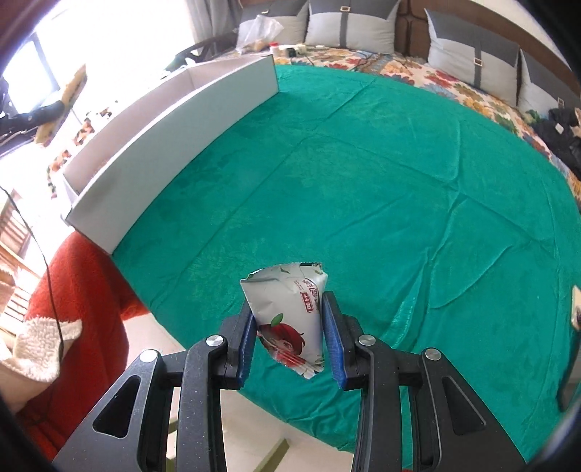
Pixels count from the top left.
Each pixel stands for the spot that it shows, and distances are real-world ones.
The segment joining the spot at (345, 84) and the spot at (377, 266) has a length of 0.459m.
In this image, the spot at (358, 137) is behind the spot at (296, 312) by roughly 0.214m.
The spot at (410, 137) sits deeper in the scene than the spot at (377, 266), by 0.095m.
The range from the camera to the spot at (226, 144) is 0.342m.
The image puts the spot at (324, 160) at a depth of 0.286m.
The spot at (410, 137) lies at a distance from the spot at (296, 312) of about 0.346m.
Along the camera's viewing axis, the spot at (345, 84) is 0.428m out.
